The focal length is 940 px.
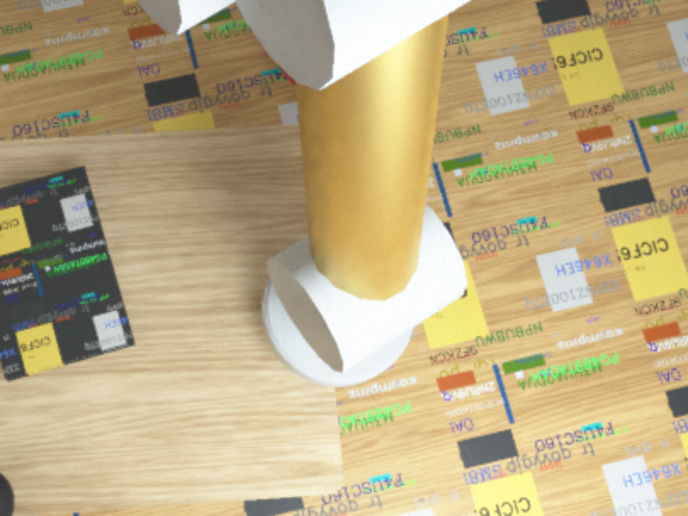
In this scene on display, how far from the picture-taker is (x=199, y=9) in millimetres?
499

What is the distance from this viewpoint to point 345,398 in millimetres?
897

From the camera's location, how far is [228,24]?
0.973m

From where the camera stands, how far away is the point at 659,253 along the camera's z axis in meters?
0.987

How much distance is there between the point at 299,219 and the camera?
93.1 cm

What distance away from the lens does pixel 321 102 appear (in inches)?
20.62

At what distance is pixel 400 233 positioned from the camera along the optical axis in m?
0.642

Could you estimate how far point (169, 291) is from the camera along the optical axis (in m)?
0.891
